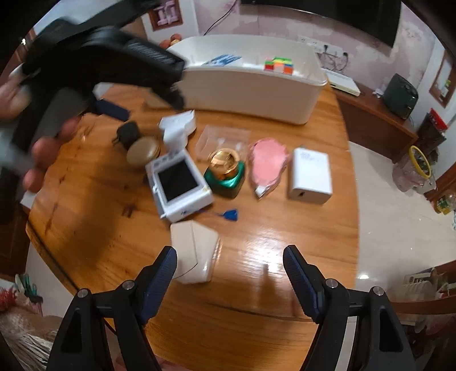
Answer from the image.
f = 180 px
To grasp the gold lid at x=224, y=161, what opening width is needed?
Approx. 27mm.

